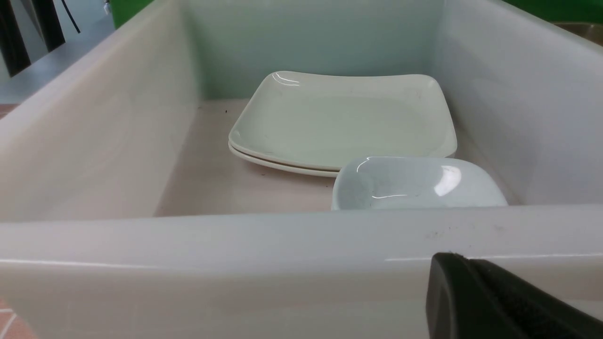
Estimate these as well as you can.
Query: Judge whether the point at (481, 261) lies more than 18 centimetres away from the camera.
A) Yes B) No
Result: B)
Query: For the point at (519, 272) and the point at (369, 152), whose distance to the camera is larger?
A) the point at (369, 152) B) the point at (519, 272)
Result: A)
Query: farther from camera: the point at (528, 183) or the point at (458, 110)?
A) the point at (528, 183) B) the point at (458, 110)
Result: B)
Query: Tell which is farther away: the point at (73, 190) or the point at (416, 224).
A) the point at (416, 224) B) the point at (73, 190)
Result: B)
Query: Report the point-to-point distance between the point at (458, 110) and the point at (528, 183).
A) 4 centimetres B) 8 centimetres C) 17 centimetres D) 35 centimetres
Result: C)
